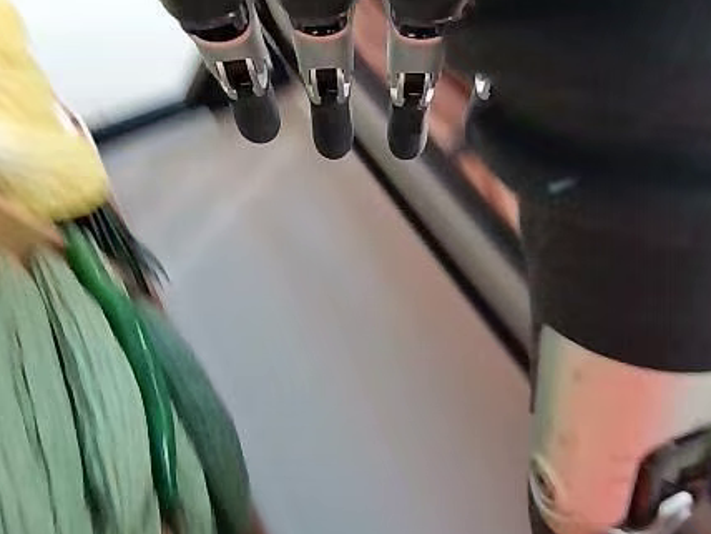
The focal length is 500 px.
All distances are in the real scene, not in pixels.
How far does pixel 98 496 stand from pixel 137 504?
23mm

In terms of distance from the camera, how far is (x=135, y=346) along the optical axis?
1.320 ft

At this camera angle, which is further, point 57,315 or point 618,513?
point 57,315

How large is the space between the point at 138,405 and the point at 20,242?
0.193 meters

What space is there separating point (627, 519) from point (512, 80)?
4.30 inches

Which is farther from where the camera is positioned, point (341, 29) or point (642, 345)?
point (341, 29)

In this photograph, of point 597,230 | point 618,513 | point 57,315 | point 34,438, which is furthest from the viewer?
point 57,315

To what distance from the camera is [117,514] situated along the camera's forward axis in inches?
11.41

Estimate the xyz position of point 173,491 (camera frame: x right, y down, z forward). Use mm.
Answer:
(-121, 150, 342)

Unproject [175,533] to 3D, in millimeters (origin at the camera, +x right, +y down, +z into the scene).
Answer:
(-130, 193, 372)

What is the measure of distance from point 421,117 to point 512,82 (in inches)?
4.95

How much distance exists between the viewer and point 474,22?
0.200 ft

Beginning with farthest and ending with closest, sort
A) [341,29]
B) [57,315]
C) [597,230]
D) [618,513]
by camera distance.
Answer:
[57,315], [341,29], [618,513], [597,230]

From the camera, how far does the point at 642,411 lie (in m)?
0.092

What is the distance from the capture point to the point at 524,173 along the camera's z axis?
0.067 meters

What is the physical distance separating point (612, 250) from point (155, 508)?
0.331m

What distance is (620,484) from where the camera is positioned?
10.9cm

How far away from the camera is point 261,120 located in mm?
172

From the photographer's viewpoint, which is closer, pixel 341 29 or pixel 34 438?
pixel 341 29

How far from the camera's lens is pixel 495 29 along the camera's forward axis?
0.059m

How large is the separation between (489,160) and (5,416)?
312 mm

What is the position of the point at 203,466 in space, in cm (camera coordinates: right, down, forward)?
(-13.2, 17.4, 44.6)

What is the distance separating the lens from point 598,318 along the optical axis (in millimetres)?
81
